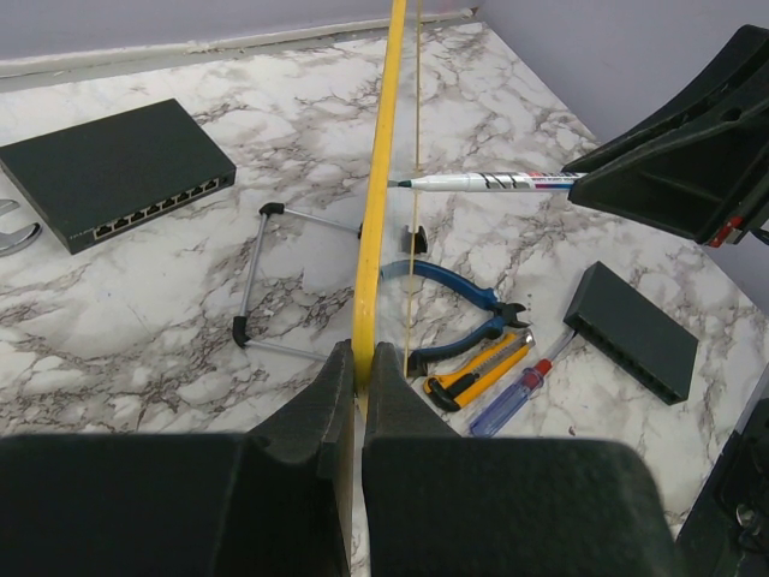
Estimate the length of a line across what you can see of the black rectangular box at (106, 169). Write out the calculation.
Real size ≈ 16.1 cm
Opposite edges: (30, 203), (201, 128)
Apparent size = √((201 - 30)² + (203 - 128)²) = 187 px
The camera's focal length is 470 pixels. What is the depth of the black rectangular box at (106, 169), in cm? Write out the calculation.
Distance from the camera = focal length × real size / apparent size = 470 × 16.1 / 187 = 40.5 cm
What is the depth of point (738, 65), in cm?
23.8
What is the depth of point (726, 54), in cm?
24.2
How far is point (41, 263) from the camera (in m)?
0.363
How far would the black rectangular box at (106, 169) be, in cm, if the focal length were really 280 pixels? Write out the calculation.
Distance from the camera = focal length × real size / apparent size = 280 × 16.1 / 187 = 24.1 cm
